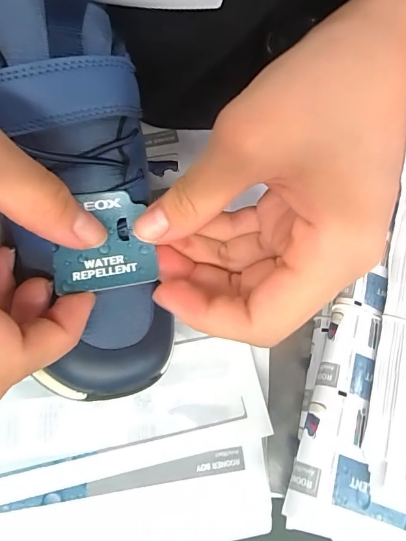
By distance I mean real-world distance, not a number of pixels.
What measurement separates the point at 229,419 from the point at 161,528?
5.5 cm

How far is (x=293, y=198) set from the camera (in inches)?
5.01

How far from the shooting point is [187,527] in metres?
0.175

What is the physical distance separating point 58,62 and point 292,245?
10.6cm

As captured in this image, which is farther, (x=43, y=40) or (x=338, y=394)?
(x=338, y=394)

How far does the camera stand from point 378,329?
17.9 centimetres

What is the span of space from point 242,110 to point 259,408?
0.466ft

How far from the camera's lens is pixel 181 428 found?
0.190 metres

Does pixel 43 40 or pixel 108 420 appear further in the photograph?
pixel 108 420

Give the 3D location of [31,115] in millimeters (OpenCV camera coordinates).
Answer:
(-63, -57, 144)

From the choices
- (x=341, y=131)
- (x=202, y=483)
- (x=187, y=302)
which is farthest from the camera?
(x=202, y=483)

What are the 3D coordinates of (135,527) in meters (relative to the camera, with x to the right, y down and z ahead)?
(-0.029, 0.111, 0.169)

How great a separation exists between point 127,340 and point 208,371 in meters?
0.060

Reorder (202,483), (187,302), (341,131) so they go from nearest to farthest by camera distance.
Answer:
(341,131) → (187,302) → (202,483)

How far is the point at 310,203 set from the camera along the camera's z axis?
121 mm

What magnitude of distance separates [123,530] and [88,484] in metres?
0.025

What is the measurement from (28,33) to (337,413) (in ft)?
0.622

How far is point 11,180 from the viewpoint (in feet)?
0.404

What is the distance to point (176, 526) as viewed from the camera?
173 millimetres

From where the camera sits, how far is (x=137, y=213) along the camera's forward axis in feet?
0.526

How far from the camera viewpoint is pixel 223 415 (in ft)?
0.639

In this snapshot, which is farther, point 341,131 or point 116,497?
point 116,497

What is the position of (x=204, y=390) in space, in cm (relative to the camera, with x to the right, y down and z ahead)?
(0.1, 6.1, 19.9)
